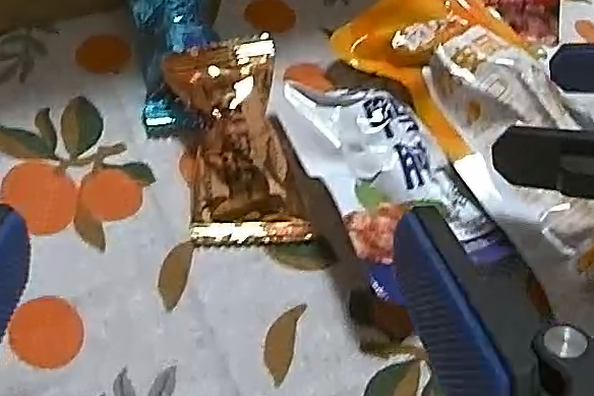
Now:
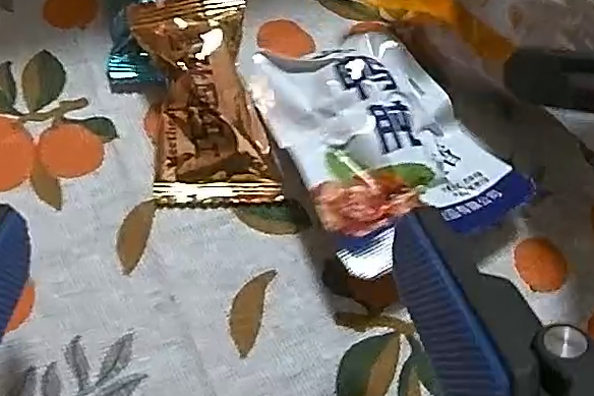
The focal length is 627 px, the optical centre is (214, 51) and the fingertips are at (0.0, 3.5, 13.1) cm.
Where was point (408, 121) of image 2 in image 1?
[427, 161]
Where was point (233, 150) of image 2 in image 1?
[265, 192]
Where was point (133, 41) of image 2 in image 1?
[167, 87]
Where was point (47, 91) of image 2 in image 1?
[85, 136]
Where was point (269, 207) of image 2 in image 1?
[298, 245]
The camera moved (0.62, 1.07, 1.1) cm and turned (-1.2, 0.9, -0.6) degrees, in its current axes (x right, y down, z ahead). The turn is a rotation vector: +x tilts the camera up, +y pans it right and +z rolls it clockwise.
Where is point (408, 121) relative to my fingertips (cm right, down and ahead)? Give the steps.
In image 1: (427, 161)
Lens distortion: too large to triangulate
Depth: about 17.3 cm
Right of the camera: about 5.6 cm
Down from the camera: about 2.0 cm
From the fingertips = (right, down, depth) - fingertips = (5.6, 2.0, 17.3) - (0.0, 3.5, 13.1) = (5.6, -1.5, 4.2) cm
Between the fingers? no
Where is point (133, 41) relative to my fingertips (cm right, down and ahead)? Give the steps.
In image 1: (167, 87)
Lens distortion: small
Corrected for the turn = (167, 87) rotated by (1.2, -0.9, 0.6) degrees = (157, 73)
Parallax in y = 73 - 41 = 32 px
Pixels from centre = 73 - 51 = 22 px
Depth = (focal length * move down - pixels from centre * move ahead) / parallax = (627 * 1.07 - 22 * 1.1) / 32 = (670.89 - 24.2) / 32 = 646.69 / 32 = 20.2 cm
Right of the camera = (x - centre x) * depth / focal length = (133 - 214) * 20.2 / 627 = -2.6 cm
Down from the camera = (y - centre y) * depth / focal length = (41 - 51) * 20.2 / 627 = -0.3 cm
From the fingertips = (right, down, depth) - fingertips = (-2.6, -0.3, 20.2) - (0.0, 3.5, 13.1) = (-2.6, -3.8, 7.1) cm
Between the fingers? no
